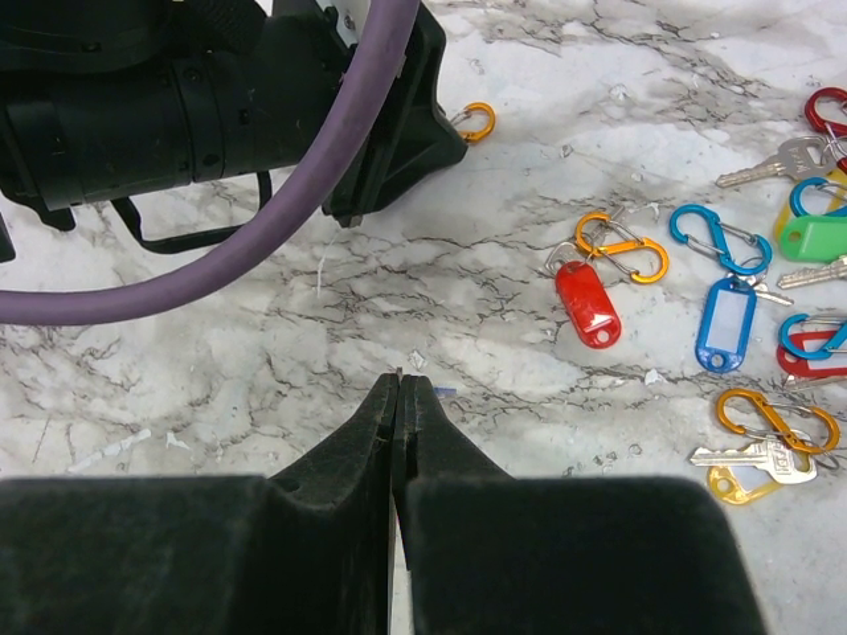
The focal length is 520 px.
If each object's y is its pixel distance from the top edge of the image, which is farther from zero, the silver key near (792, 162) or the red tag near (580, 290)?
the red tag
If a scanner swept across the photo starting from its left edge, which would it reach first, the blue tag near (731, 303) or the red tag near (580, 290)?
the red tag
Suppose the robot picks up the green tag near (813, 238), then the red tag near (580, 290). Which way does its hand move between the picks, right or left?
left
